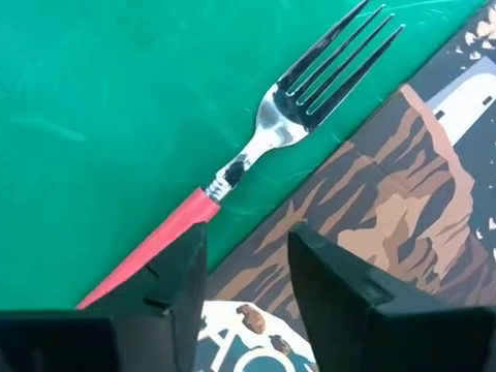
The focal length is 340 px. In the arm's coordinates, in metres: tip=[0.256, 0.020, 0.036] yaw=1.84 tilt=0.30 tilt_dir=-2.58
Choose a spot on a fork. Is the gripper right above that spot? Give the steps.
Fork: at (255, 155)
Spot straight below the gripper: (255, 219)
Offset right in the picture ≈ 0.000 m
Offset up in the picture ≈ 0.028 m
Picture right, in the arm's axes = (cos(yaw), sin(yaw)) = (cos(1.84), sin(1.84)) = (-0.266, 0.964)
Picture up, in the arm's axes = (-sin(yaw), cos(yaw)) = (-0.964, -0.266)
Move = offset right · picture right + offset up · picture up = 0.000 · (-0.266, 0.964) + 0.028 · (-0.964, -0.266) = (-0.027, -0.007) m
New position = tip + move = (0.256, 0.020) + (-0.027, -0.007) = (0.229, 0.013) m
Distance to move = √((-0.027)² + (-0.007)²) = 0.028 m
Lined up (within 0.02 m)? 0.028 ≥ 0.02, so no
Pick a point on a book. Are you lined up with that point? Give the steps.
Book: at (411, 186)
Spot straight below the gripper: (255, 219)
Offset right in the picture ≈ 0.066 m
Offset up in the picture ≈ 0.016 m
Picture right, in the arm's axes = (cos(yaw), sin(yaw)) = (cos(1.84), sin(1.84)) = (-0.266, 0.964)
Picture up, in the arm's axes = (-sin(yaw), cos(yaw)) = (-0.964, -0.266)
Move = offset right · picture right + offset up · picture up = 0.066 · (-0.266, 0.964) + 0.016 · (-0.964, -0.266) = (-0.033, 0.059) m
New position = tip + move = (0.256, 0.020) + (-0.033, 0.059) = (0.223, 0.079) m
Distance to move = √((-0.033)² + 0.059²) = 0.068 m
Lined up (within 0.02 m)? 0.068 ≥ 0.02, so no
